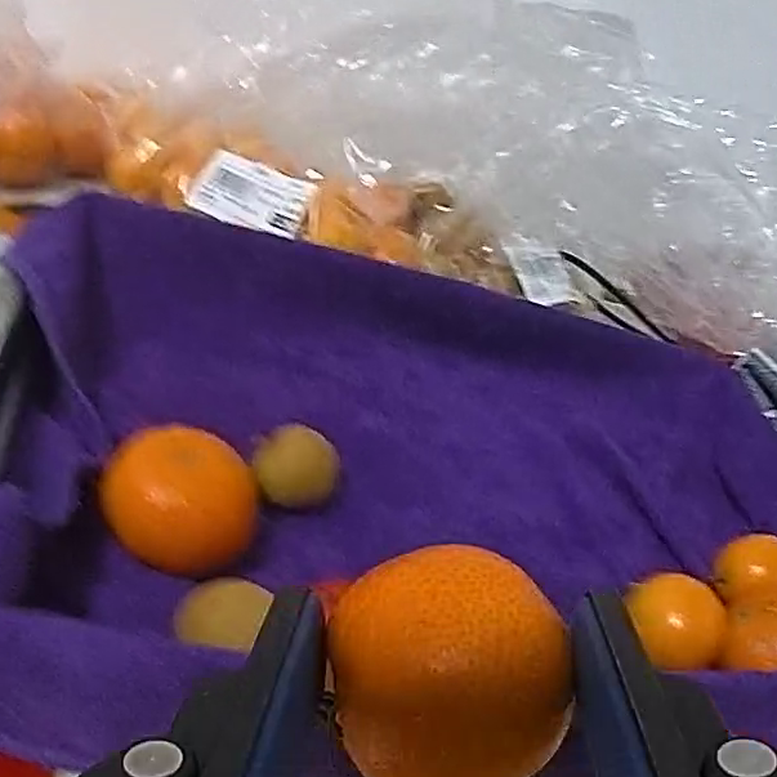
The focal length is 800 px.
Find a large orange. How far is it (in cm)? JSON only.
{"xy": [177, 487], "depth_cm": 19.1}
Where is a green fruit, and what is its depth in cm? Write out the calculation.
Pixel: (291, 464)
Opposite edges: (283, 426), (310, 508)
Apparent size = √((310 − 283)² + (508 − 426)²) = 86 px
Physical size ≈ 2.6 cm
Depth = focal length × physical size ÷ apparent size = 800 × 2.6 ÷ 86 = 24.2 cm
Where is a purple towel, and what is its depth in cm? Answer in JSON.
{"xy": [592, 451], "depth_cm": 34.1}
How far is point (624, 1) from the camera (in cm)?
45.9
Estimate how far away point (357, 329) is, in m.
0.33
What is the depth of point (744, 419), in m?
0.38
